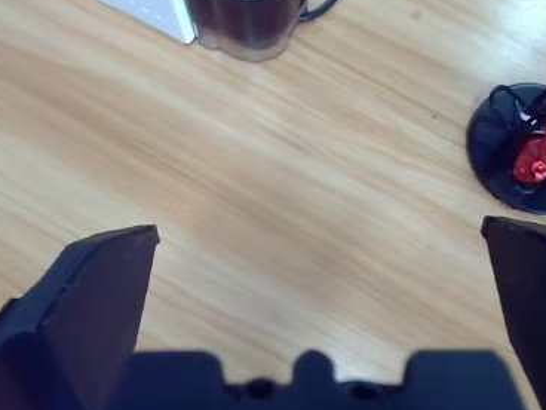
### Quick one: depth of pixel (251, 375)? Reply in plain English.
From where the picture was taken, pixel (251, 375) is about 30.1 cm away.

### Quick one: depth of pixel (106, 109)? Reply in plain English.
From where the picture was taken, pixel (106, 109) is about 36.0 cm away.

### Quick one: depth of pixel (31, 63)? Reply in plain English.
From where the picture was taken, pixel (31, 63) is about 37.2 cm away.

